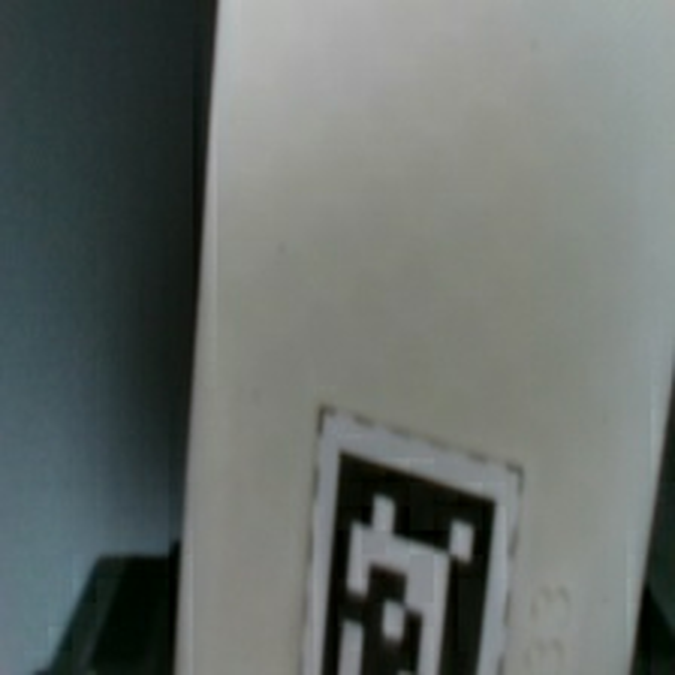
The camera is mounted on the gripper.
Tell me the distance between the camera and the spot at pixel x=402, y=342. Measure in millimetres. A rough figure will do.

61

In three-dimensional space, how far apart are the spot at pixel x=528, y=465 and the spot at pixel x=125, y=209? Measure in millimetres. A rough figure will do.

74

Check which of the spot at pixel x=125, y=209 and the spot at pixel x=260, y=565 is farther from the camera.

spot at pixel x=125, y=209

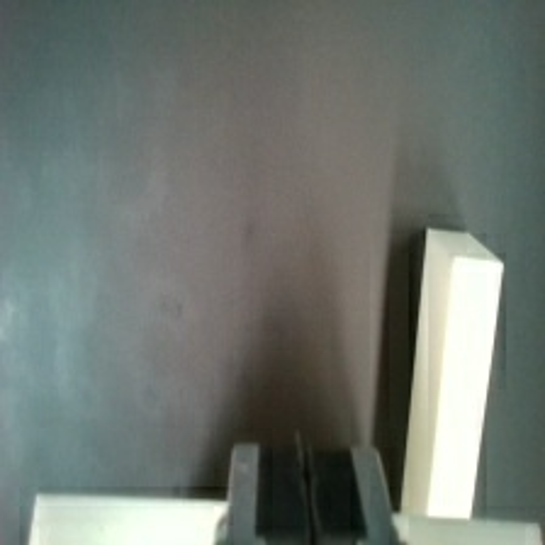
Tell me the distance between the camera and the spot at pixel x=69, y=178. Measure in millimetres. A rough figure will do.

182

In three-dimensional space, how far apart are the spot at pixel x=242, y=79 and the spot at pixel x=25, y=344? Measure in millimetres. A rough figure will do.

133

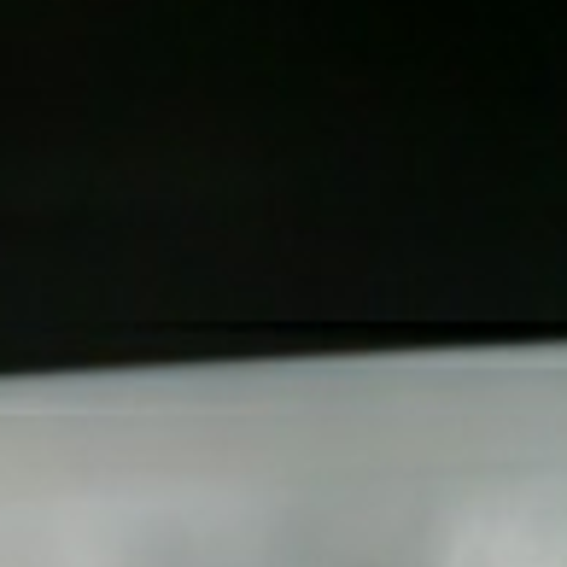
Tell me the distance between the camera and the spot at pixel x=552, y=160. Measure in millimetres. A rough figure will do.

86

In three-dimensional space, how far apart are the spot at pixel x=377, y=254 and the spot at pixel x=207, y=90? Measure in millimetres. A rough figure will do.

18

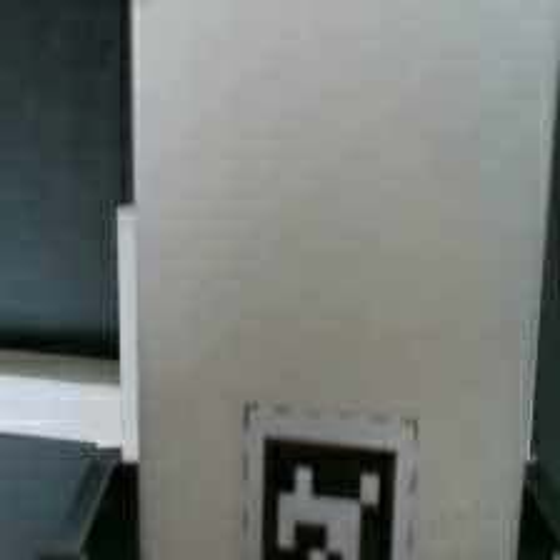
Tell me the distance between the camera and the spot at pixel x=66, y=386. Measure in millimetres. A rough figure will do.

230

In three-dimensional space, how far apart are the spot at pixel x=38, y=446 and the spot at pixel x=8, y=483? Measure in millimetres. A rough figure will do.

29

